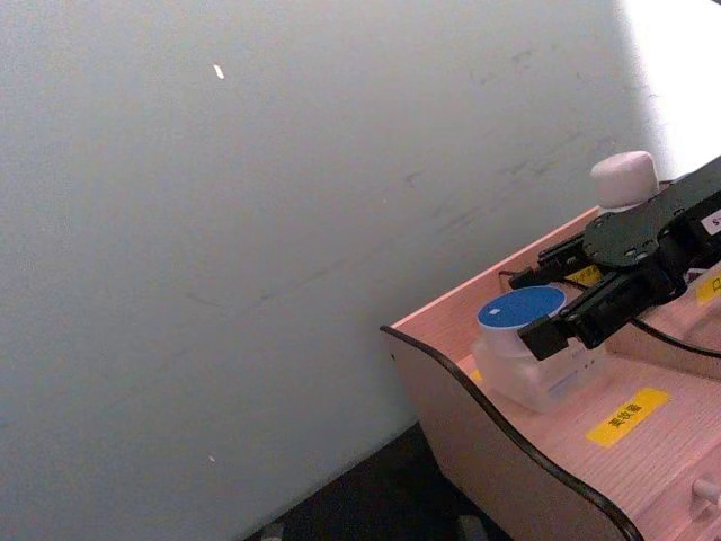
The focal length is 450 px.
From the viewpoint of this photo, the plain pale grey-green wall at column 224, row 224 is 14 inches away.
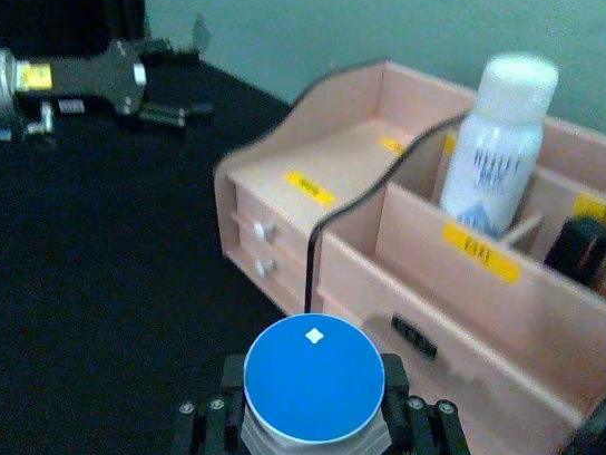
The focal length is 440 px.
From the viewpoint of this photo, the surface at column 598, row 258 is 9 inches away.
